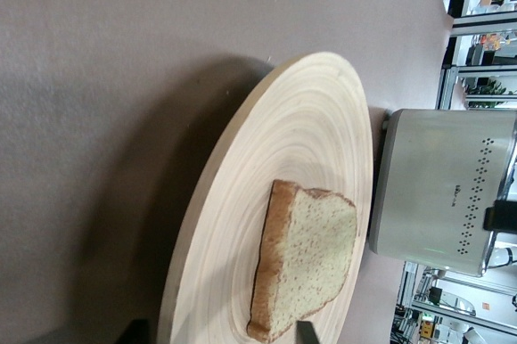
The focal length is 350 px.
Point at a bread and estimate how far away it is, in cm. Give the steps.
Position in the image: (310, 223)
Edges: (291, 324), (318, 189)
Apparent size = sqrt((318 - 291)**2 + (324 - 189)**2) = 138 px
Actual size ~ 10.5 cm
Depth = focal length * actual size / apparent size = 350 * 10.5 / 138 = 26.6 cm
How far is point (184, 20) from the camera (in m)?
0.165
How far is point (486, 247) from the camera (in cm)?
49.3
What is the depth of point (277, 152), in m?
0.211
